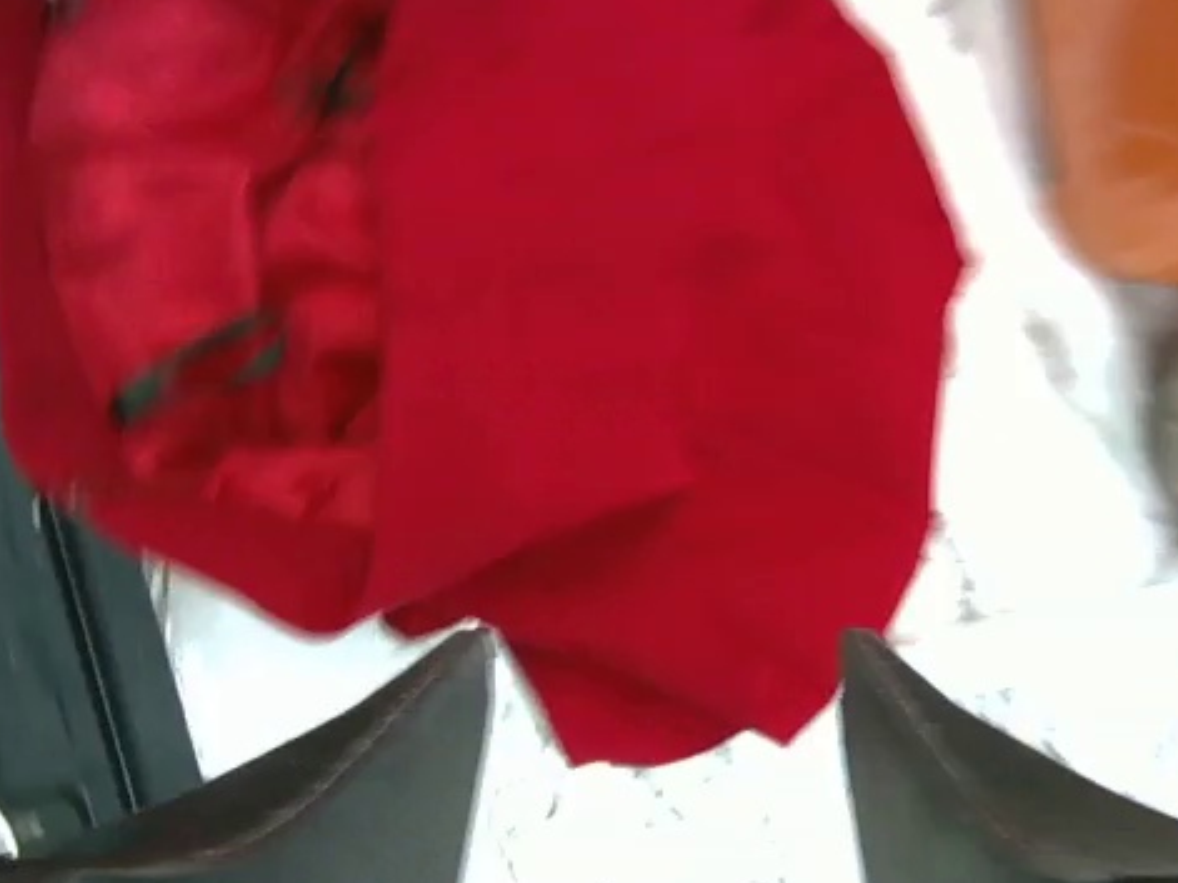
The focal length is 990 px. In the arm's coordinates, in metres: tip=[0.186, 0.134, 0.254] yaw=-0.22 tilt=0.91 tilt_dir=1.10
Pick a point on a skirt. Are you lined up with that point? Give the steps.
Skirt: at (571, 293)
Spot straight below the gripper: (502, 582)
Error right in the picture ~ 0.016 m
Error up in the picture ~ 0.094 m
Picture right, in the arm's axes = (cos(yaw), sin(yaw)) = (cos(-0.22), sin(-0.22)) = (0.976, -0.218)
Picture up, in the arm's axes = (-sin(yaw), cos(yaw)) = (0.218, 0.976)
Move = error right * picture right + error up * picture up = 0.016 * (0.976, -0.218) + 0.094 * (0.218, 0.976) = (0.036, 0.088) m
New position = tip + move = (0.186, 0.134) + (0.036, 0.088) = (0.222, 0.222) m
Length of the move = sqrt(0.036**2 + 0.088**2) = 0.095 m
Lined up (within 0.02 m)? 0.095 >= 0.02, so no
